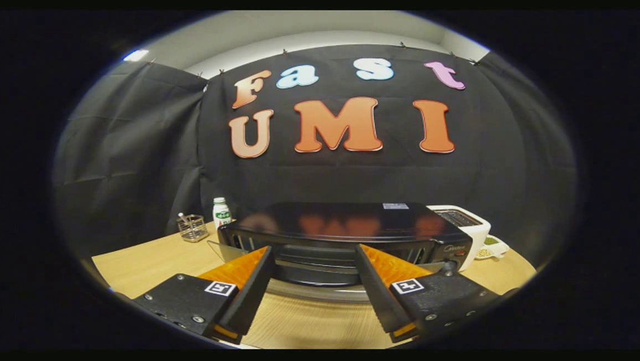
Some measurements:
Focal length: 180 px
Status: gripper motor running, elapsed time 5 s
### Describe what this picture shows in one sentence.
A fisheye view shows a two-fingered gripper facing a dark appliance on a wooden table, with a black curtain behind it bearing large letters that spell "Fast UMI".

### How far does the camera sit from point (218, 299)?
0.054 metres, roughly.

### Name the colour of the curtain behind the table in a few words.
Black.

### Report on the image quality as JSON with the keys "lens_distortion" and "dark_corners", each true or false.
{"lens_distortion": true, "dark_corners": true}

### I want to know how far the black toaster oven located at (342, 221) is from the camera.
Roughly 0.297 metres.

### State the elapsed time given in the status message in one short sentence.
The elapsed time is 5 s.

